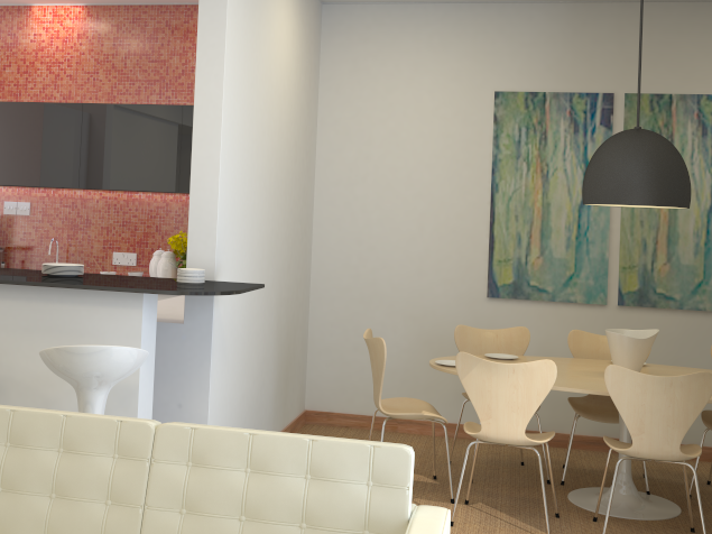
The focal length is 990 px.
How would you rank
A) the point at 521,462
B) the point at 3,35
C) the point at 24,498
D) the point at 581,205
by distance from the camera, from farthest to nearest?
the point at 3,35
the point at 581,205
the point at 521,462
the point at 24,498

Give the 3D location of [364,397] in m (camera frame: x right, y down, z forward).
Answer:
(0.06, 0.97, 7.54)

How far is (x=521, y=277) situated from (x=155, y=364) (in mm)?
3114

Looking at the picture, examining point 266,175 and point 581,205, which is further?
point 581,205

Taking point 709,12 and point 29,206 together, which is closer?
point 709,12

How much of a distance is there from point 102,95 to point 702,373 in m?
4.97

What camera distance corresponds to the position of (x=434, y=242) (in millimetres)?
7405

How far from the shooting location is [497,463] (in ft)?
22.1

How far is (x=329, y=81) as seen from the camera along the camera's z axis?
747cm

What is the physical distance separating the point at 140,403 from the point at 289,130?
8.55 ft

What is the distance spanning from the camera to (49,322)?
15.0 ft

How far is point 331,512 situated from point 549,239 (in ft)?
15.3

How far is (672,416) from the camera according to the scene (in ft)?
16.7

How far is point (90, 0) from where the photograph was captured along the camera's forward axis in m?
7.62

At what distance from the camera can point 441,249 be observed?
740cm

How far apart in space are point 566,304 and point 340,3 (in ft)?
9.12

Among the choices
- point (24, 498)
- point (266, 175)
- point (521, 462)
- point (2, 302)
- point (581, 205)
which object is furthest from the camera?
point (581, 205)

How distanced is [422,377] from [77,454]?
4.61 meters

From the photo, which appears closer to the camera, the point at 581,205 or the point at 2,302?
the point at 2,302

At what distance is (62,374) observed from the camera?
4.06m

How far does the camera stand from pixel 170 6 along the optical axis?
25.1 feet

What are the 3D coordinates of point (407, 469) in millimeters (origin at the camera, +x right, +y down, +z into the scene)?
(143, 572, 2908)

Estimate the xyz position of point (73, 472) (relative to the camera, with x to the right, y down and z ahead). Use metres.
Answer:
(-0.86, 0.63, 3.04)
